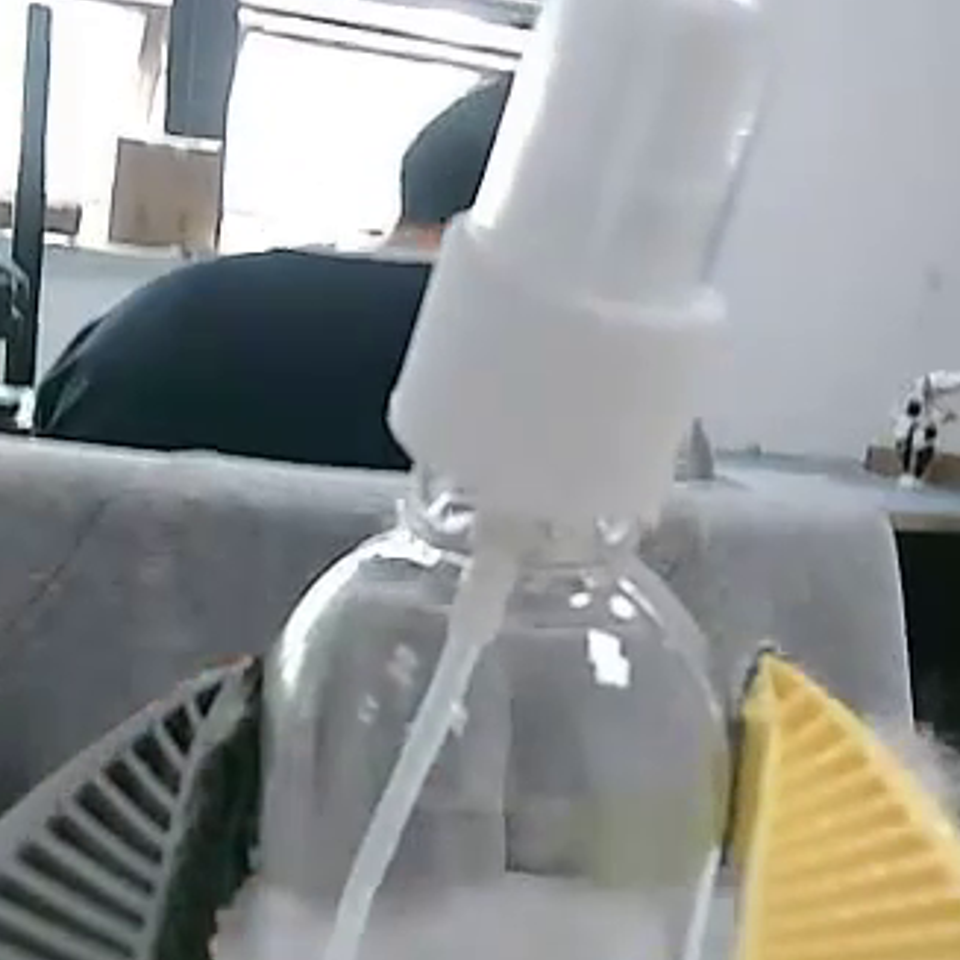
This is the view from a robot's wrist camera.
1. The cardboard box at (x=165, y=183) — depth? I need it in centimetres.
The camera is 265.8 cm from the cardboard box at (x=165, y=183).
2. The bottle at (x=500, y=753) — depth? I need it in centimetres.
The camera is 10.5 cm from the bottle at (x=500, y=753).
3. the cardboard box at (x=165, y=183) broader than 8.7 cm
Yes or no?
yes
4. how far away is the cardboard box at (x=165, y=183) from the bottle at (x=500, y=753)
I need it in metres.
Roughly 2.649 m in a straight line.
